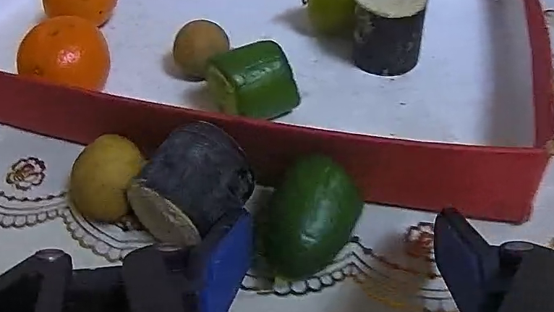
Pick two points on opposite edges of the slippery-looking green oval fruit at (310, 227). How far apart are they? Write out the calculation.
Actual size ~ 2.7 cm
Edge pixels: (271, 194), (339, 252)
Apparent size = sqrt((339 - 271)**2 + (252 - 194)**2) = 89 px
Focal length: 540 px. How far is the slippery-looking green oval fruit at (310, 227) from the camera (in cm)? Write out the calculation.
Distance = focal length * actual size / apparent size = 540 * 2.7 / 89 = 16.4 cm
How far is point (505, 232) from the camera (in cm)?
18.0
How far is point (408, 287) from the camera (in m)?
0.16
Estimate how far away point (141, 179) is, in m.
0.15
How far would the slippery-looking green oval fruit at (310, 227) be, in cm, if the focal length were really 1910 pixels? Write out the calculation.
Distance = focal length * actual size / apparent size = 1910 * 2.7 / 89 = 57.9 cm
